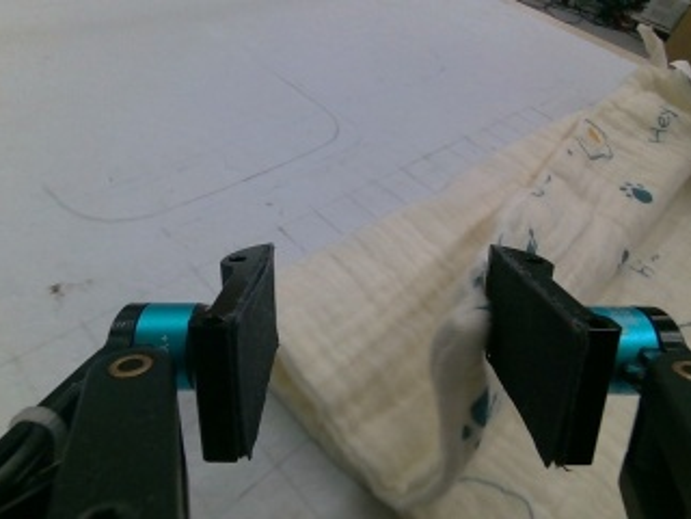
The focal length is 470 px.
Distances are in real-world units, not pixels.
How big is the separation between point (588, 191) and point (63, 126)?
246mm

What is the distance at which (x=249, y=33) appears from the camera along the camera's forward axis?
1.049ft

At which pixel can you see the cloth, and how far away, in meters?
[579, 184], 0.225 meters

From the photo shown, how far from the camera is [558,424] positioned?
0.073 meters

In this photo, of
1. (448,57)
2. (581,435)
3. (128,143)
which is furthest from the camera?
(448,57)

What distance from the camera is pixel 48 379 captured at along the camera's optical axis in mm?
129

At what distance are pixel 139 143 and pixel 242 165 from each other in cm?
4.8

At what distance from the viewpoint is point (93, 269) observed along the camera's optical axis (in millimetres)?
158

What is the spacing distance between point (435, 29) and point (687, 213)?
9.79 inches

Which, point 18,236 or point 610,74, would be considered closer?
point 18,236

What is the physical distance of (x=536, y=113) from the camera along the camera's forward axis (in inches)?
12.73

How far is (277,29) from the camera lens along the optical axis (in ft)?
1.094

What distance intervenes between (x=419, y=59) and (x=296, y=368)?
0.980 ft

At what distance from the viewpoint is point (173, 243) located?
0.568 ft

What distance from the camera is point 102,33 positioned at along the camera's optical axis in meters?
0.277

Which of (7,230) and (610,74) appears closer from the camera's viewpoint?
(7,230)

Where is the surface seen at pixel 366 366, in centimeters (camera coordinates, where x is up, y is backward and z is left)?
(-2.8, -12.4, -0.5)

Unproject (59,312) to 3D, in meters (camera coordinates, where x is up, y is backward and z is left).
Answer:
(-0.017, -0.144, 0.090)
